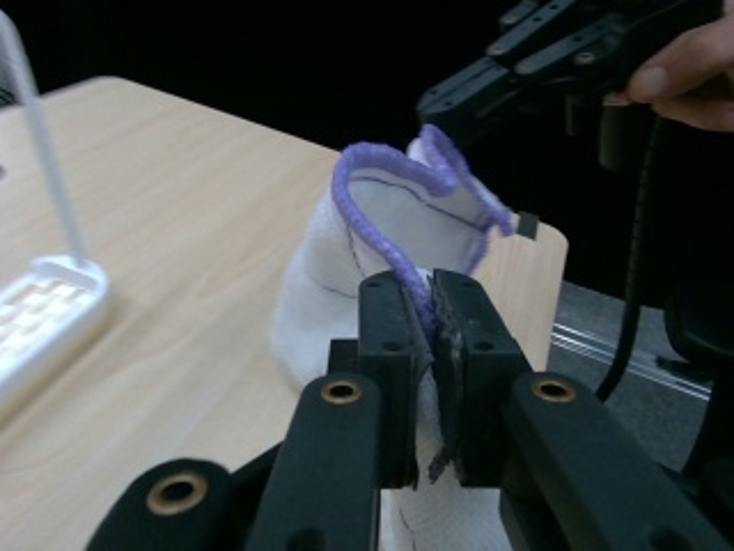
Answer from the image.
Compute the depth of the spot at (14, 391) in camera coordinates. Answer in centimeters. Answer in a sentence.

Looking through the camera, the spot at (14, 391) is about 28.3 centimeters away.

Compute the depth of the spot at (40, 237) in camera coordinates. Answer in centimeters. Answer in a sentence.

Looking through the camera, the spot at (40, 237) is about 39.7 centimeters away.

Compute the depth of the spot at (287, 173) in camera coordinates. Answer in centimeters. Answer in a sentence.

Looking through the camera, the spot at (287, 173) is about 52.4 centimeters away.

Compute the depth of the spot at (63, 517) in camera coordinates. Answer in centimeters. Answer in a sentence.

Looking through the camera, the spot at (63, 517) is about 24.7 centimeters away.

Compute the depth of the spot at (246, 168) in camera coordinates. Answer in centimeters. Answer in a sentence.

Looking through the camera, the spot at (246, 168) is about 52.0 centimeters away.

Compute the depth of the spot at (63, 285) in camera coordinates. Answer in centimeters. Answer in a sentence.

Looking through the camera, the spot at (63, 285) is about 34.6 centimeters away.

